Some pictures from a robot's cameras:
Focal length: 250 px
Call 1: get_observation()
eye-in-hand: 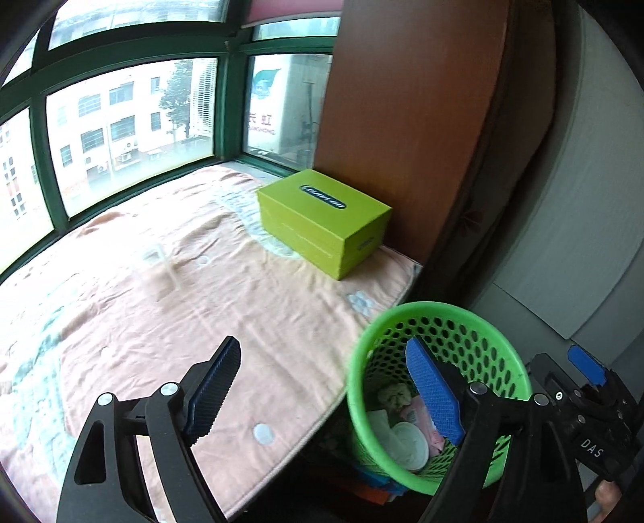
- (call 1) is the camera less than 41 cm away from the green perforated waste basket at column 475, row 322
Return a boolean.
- True
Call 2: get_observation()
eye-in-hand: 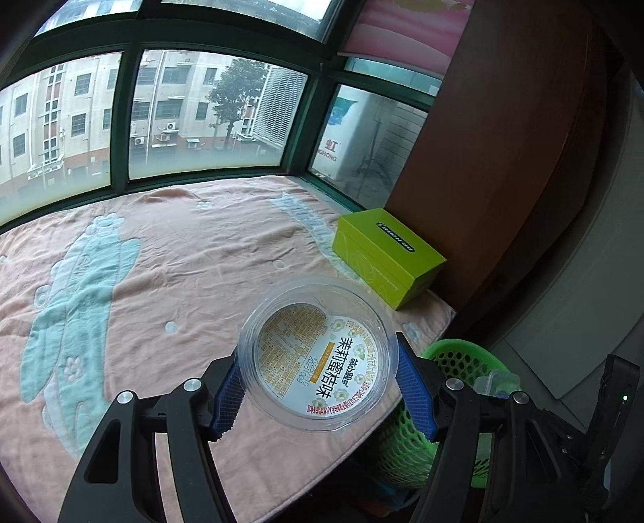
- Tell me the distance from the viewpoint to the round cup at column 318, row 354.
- About 10.5 cm.
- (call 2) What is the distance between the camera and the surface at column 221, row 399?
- Somewhere near 7.1 cm.
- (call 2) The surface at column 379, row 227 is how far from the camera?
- Somewhere near 50.8 cm.
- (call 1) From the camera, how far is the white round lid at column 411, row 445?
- 34.3 cm from the camera.
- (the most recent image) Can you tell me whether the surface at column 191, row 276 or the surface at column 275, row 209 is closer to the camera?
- The surface at column 191, row 276 is closer.
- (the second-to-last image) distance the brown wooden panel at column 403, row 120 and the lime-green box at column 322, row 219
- I get 22.5 cm.
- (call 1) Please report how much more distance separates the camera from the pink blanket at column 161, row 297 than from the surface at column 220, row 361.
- About 24.0 cm.
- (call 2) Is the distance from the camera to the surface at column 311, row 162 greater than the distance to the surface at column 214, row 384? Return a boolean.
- True
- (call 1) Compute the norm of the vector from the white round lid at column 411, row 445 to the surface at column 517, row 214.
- roughly 63.7 cm
